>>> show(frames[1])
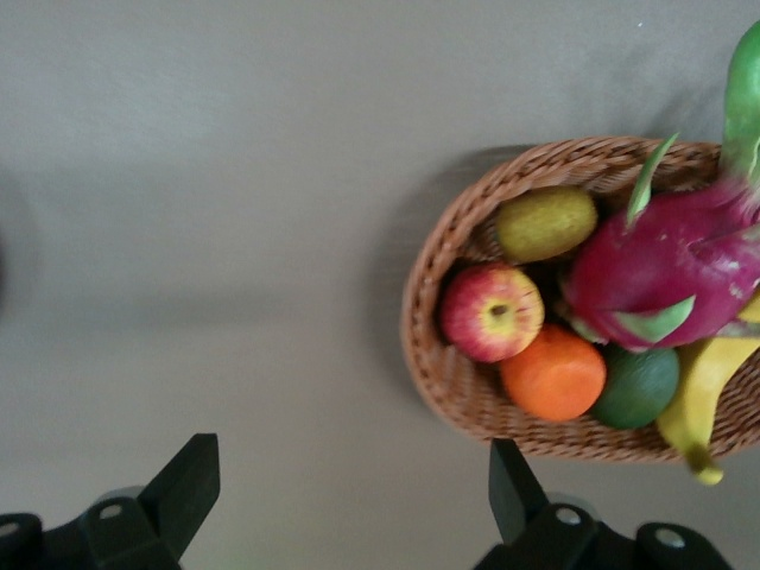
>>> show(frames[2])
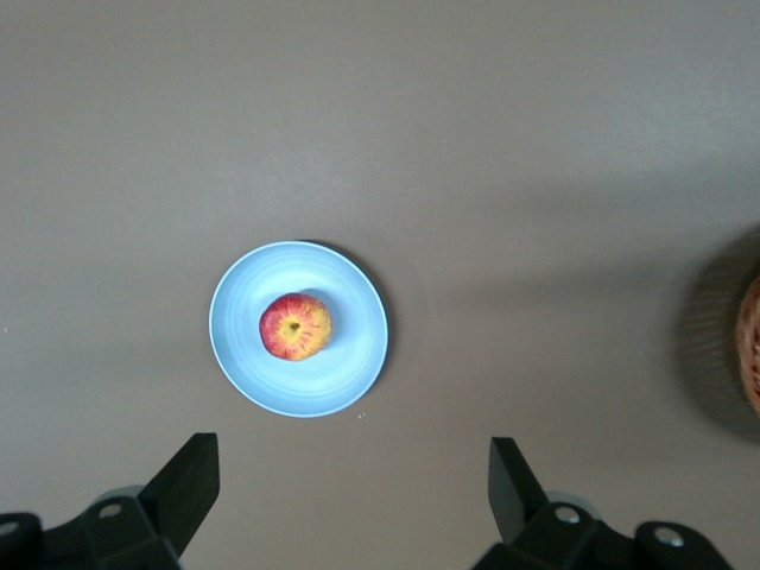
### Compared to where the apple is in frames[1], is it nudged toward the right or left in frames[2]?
left

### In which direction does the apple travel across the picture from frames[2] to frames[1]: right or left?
right

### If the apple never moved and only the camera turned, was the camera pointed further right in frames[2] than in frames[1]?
yes

